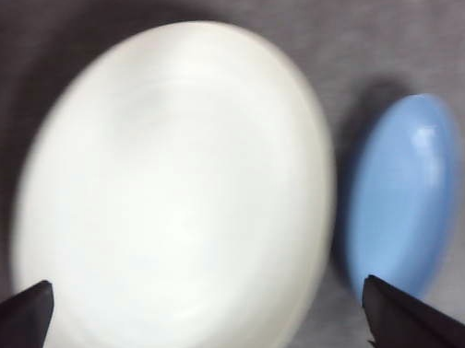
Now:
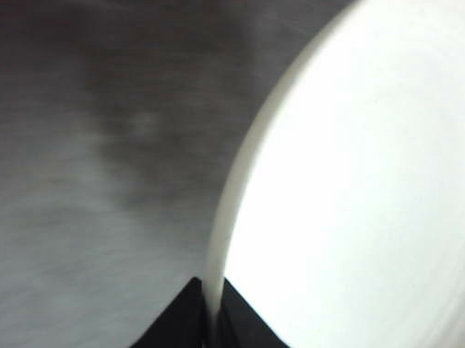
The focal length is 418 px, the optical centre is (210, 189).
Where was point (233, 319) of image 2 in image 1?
on the gripper
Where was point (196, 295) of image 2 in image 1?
on the gripper
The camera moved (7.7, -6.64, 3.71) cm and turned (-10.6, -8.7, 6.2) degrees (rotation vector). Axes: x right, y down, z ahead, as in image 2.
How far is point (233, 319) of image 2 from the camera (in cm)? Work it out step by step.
Same point in image 1: it moves with the camera, so can't triangulate
Depth ≈ 9.5 cm
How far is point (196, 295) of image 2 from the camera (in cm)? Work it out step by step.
Same point in image 1: it moves with the camera, so can't triangulate
Depth ≈ 10.8 cm
